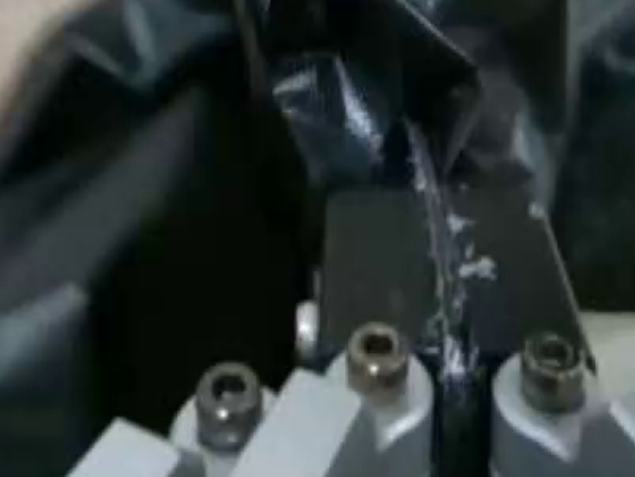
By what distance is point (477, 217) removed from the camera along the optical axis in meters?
0.12

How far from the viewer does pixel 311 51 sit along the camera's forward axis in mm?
151

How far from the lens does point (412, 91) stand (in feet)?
0.47

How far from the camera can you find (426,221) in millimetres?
122
